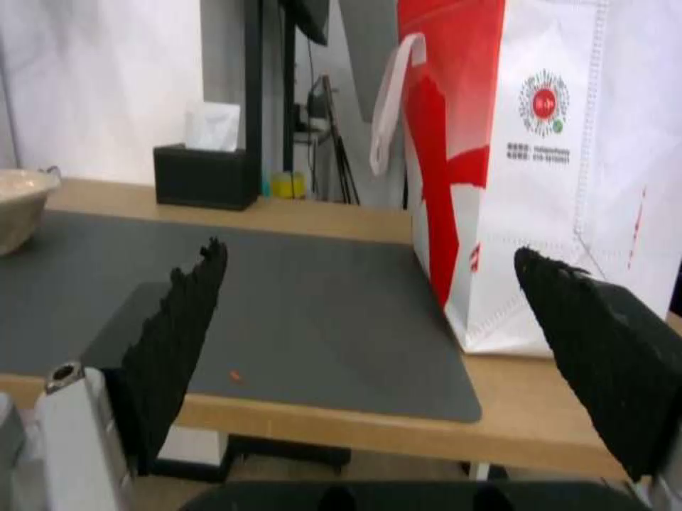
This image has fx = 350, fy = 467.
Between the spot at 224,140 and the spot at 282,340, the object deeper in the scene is the spot at 224,140.
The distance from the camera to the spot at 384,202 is 308 cm.
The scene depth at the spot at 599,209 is 32 cm.
